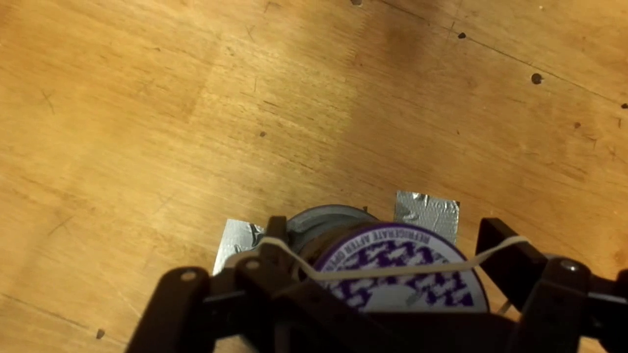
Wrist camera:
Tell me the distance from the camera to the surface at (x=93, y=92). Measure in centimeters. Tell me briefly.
25.0 cm or so.

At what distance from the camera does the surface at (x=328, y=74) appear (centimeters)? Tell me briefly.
About 26.6 cm from the camera.

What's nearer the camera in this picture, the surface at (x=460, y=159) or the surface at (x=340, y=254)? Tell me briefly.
The surface at (x=340, y=254) is closer to the camera.

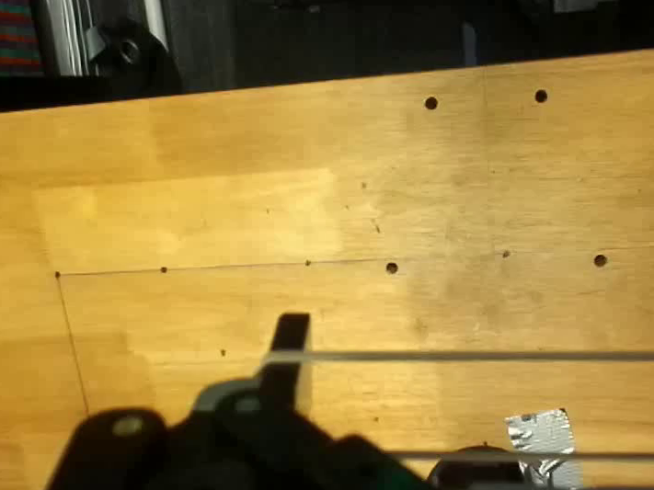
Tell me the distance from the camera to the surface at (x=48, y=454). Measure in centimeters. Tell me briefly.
66.7 cm or so.

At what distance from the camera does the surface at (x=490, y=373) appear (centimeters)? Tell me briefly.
About 53.9 cm from the camera.

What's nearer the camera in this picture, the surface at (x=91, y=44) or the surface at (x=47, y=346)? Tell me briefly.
The surface at (x=47, y=346) is closer to the camera.

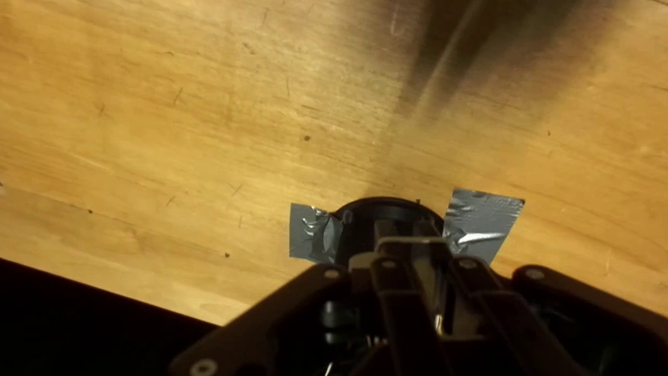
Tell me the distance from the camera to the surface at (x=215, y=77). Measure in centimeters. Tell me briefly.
25.0 cm or so.

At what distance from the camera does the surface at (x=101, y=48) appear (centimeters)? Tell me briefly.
About 25.0 cm from the camera.

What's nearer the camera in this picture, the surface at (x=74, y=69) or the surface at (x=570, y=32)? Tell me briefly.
The surface at (x=570, y=32) is closer to the camera.

